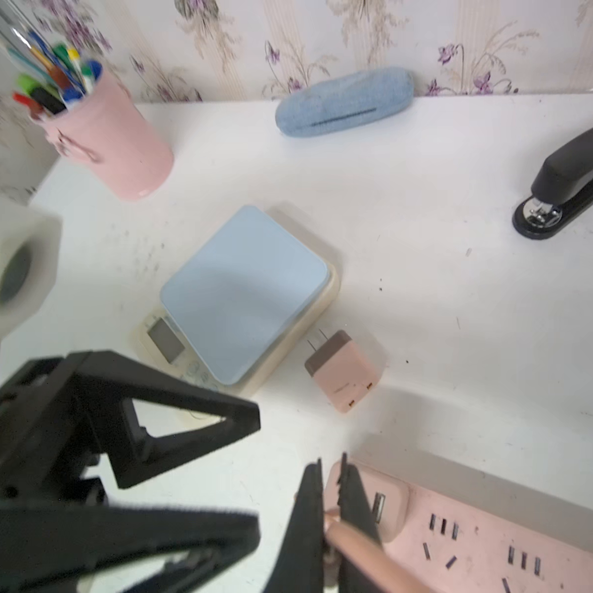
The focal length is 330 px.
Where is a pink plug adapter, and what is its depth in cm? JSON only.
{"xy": [344, 373], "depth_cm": 24.8}
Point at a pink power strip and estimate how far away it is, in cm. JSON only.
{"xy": [466, 550], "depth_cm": 18.8}
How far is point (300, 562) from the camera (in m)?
0.062
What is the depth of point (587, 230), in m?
0.274
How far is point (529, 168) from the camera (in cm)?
31.0
